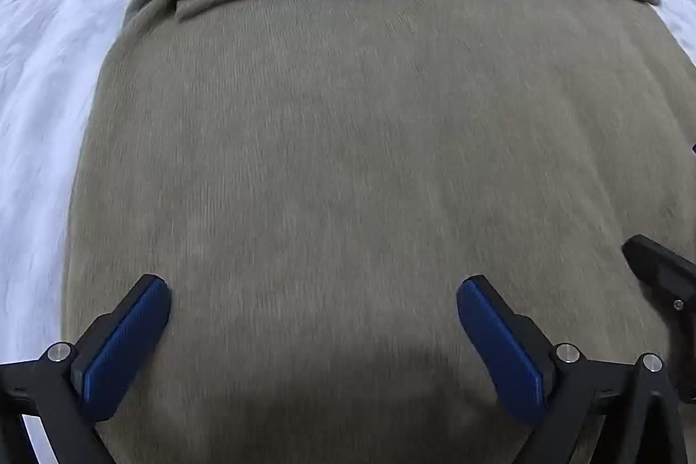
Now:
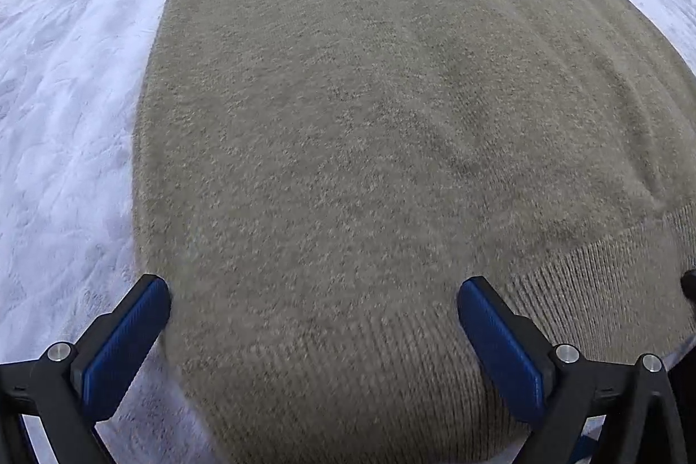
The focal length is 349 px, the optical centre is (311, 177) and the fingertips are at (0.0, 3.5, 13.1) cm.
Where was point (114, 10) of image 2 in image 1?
[43, 88]
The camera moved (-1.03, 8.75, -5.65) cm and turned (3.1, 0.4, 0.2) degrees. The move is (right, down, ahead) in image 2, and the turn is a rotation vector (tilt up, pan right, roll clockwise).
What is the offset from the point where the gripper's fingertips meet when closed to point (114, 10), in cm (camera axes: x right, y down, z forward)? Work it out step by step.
In image 1: (43, 88)
Lens distortion: too large to triangulate
Depth by eye ≈ 22.3 cm
Right of the camera ≈ -15.7 cm
Down from the camera ≈ -13.3 cm
From the fingertips = (right, down, depth) - fingertips = (-15.7, -13.3, 22.3) - (0.0, 3.5, 13.1) = (-15.7, -16.8, 9.2) cm
Would closing now pinch that exact spot? no
